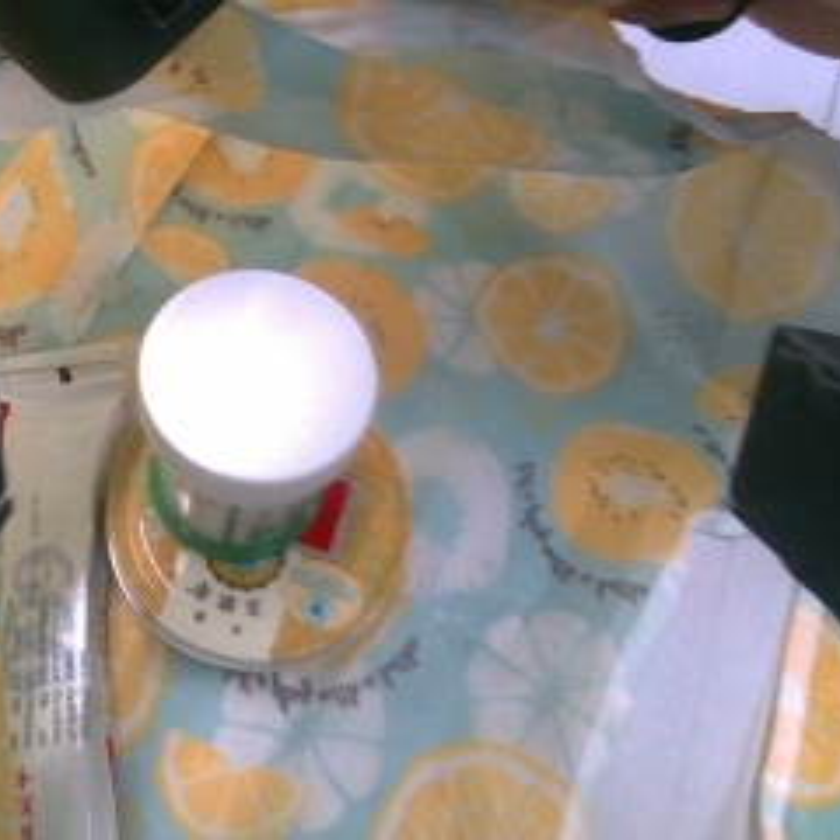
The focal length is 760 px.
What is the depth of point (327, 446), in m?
0.123
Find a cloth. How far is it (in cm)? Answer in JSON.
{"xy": [568, 229], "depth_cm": 24.4}
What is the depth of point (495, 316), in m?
0.237
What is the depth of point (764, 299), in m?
0.208
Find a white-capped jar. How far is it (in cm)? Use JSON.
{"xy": [257, 351], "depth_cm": 12.8}
